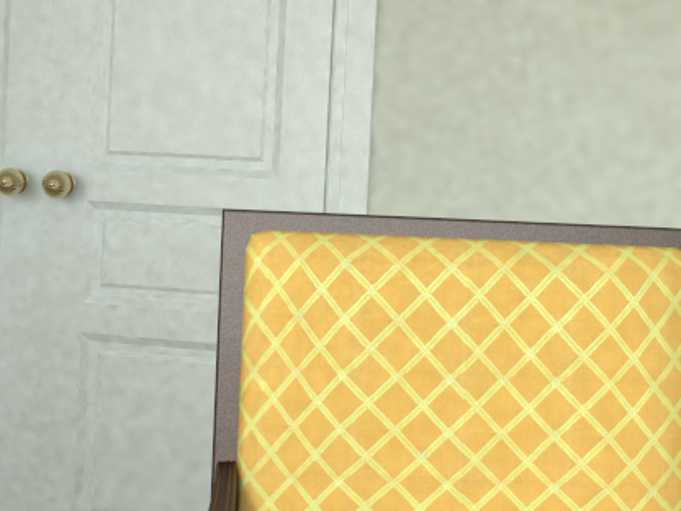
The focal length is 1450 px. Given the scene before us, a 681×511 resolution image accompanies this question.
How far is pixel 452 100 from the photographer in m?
3.34

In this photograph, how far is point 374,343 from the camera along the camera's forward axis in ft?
6.13

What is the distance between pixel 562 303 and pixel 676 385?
0.18 m

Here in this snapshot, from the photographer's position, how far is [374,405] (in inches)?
73.4

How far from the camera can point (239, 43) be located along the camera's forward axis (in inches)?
135

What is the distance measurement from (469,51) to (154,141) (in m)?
0.79

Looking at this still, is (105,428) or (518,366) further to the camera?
(105,428)

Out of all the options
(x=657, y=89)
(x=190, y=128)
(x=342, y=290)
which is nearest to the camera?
(x=342, y=290)

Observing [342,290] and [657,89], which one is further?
[657,89]

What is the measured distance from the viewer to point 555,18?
3.28 meters

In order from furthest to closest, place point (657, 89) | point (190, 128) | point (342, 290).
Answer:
point (190, 128) → point (657, 89) → point (342, 290)

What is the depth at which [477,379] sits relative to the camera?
1.88m

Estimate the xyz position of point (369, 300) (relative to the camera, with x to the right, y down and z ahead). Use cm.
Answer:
(4, 6, 187)

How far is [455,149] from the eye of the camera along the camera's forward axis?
3.34 metres

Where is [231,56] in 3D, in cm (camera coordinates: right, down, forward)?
(-26, -48, 344)

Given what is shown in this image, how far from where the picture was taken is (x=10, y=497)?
361 centimetres

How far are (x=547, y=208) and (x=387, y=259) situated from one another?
1485 millimetres

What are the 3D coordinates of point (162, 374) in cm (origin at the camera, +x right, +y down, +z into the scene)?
(-43, 29, 352)

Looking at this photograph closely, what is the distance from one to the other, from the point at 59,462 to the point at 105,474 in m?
0.12

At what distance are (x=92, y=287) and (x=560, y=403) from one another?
1.88m

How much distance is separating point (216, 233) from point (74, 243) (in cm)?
36

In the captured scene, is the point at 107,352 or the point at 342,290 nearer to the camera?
the point at 342,290

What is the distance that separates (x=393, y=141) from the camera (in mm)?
3368
